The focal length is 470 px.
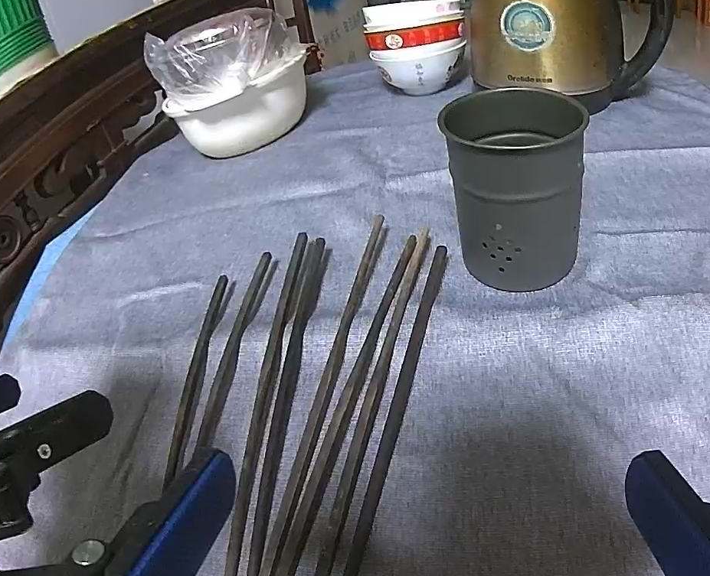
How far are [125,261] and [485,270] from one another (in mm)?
343

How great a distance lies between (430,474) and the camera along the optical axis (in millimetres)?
208

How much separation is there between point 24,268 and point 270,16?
0.42 m

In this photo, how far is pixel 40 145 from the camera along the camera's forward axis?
495 millimetres

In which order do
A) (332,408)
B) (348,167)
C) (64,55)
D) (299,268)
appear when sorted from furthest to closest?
(64,55) > (348,167) > (299,268) > (332,408)

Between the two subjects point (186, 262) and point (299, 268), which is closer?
point (299, 268)

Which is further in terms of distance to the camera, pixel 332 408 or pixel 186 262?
pixel 186 262

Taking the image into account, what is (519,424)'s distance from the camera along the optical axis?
0.698 ft

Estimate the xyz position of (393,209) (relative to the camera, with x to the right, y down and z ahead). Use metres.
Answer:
(0.029, -0.062, 0.367)

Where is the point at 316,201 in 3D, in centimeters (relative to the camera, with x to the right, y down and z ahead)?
(-3.4, -7.5, 40.5)

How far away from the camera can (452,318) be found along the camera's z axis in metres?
0.27

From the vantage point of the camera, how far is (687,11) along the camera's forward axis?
9.310ft

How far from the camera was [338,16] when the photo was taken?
2063 mm

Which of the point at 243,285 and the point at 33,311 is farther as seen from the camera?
the point at 33,311

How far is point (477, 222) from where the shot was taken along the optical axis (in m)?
0.25

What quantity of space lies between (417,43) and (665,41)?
26.5cm

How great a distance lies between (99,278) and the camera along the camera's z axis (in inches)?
16.62

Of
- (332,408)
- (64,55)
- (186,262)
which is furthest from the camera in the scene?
(64,55)

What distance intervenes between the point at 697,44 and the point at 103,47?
330.2 centimetres

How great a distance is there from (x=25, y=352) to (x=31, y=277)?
15.9 centimetres

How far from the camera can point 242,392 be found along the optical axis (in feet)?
0.90

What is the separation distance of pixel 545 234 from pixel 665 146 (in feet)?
0.76

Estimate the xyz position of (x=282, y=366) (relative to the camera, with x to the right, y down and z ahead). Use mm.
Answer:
(-45, 47, 282)
